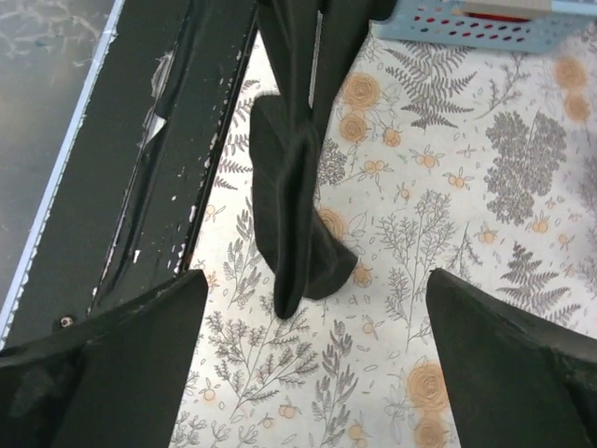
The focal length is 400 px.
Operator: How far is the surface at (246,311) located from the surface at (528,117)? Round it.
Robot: 0.35 m
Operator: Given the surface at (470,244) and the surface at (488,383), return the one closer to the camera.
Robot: the surface at (488,383)
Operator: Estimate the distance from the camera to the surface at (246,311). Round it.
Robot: 0.36 m
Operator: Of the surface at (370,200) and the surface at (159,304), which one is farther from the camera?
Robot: the surface at (370,200)
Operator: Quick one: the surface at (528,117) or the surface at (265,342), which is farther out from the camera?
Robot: the surface at (528,117)
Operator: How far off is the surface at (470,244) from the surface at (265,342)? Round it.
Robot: 0.22 m
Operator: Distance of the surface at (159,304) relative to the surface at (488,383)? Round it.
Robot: 0.09 m
